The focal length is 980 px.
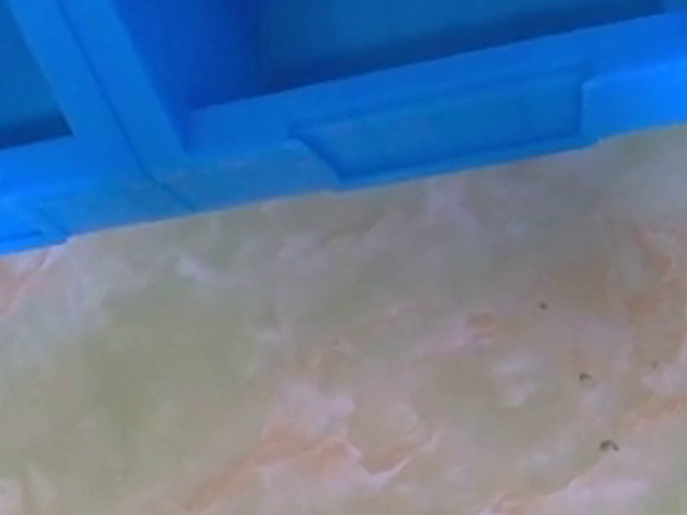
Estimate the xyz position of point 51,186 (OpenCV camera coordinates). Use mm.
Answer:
(-75, -18, 258)

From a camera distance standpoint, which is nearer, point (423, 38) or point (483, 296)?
point (483, 296)

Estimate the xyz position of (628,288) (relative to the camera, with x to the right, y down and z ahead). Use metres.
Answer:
(0.077, 0.008, 0.259)

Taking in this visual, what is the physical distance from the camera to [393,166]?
0.260 metres

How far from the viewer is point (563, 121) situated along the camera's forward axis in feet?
0.789

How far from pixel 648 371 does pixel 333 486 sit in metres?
0.090

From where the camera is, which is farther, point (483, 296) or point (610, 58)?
point (483, 296)

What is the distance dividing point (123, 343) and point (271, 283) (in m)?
0.050

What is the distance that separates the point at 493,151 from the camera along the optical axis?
25.3 cm

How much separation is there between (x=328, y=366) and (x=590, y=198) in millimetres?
88

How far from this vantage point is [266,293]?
0.958ft

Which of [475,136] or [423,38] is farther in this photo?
[423,38]

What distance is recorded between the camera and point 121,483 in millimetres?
287

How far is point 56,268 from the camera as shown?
31.7 centimetres

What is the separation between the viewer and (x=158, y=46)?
0.792ft

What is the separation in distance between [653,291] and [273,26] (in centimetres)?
14.7

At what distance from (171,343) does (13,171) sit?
6.9 cm

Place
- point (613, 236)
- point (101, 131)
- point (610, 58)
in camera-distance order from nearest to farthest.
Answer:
point (610, 58) < point (101, 131) < point (613, 236)

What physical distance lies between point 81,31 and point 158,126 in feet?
0.095

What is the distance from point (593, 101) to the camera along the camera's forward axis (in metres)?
0.230

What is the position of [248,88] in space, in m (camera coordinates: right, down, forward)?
(-0.028, -0.051, 0.296)

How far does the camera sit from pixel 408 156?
25.4 centimetres

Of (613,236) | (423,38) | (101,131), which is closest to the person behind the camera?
(101,131)
